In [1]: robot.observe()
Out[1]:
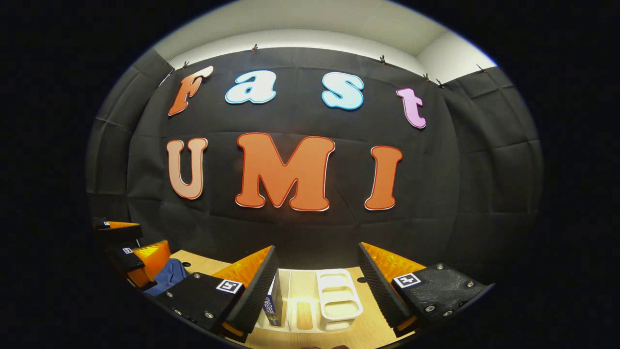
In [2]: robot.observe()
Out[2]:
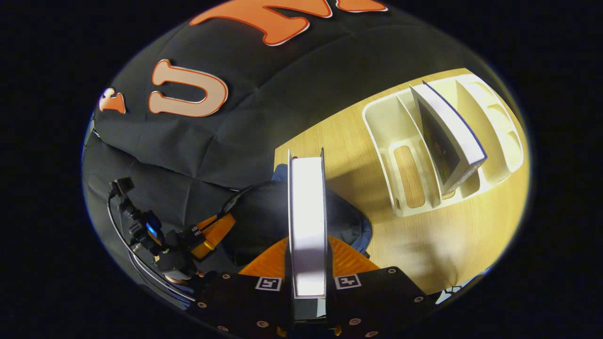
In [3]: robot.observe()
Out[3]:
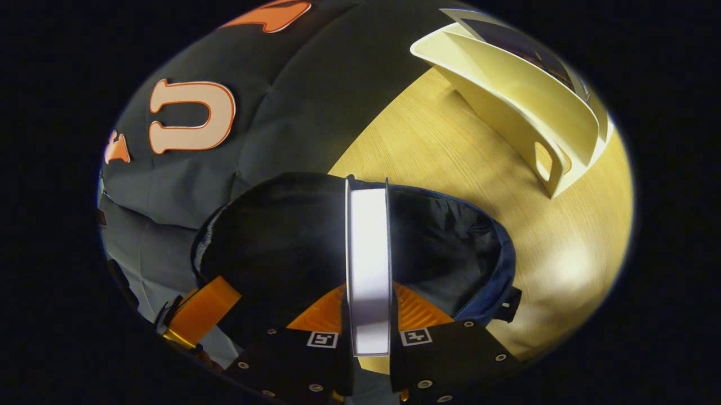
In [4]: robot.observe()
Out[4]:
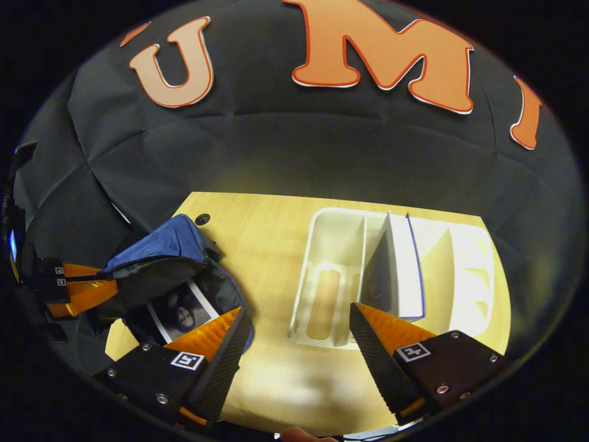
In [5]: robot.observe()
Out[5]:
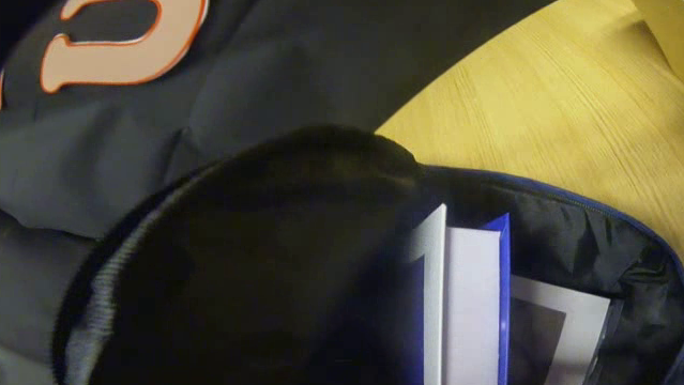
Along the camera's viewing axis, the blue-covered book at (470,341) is one hundred fifteen millimetres out.
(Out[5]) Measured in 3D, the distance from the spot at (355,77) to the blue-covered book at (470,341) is four hundred forty-seven millimetres.
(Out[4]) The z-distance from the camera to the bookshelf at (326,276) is four hundred fifteen millimetres.
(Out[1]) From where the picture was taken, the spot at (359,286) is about four hundred eighty millimetres away.
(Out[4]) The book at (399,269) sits one hundred eighty-four millimetres from the camera.
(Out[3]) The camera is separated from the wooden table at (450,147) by three hundred two millimetres.
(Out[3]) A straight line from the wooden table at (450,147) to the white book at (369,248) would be two hundred ninety-one millimetres long.
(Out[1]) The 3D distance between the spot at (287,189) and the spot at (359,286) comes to five hundred fifty-five millimetres.
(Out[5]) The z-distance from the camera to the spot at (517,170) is three hundred twenty-seven millimetres.
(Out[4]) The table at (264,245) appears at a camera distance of five hundred four millimetres.
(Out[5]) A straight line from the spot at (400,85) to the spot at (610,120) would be three hundred twenty-four millimetres long.
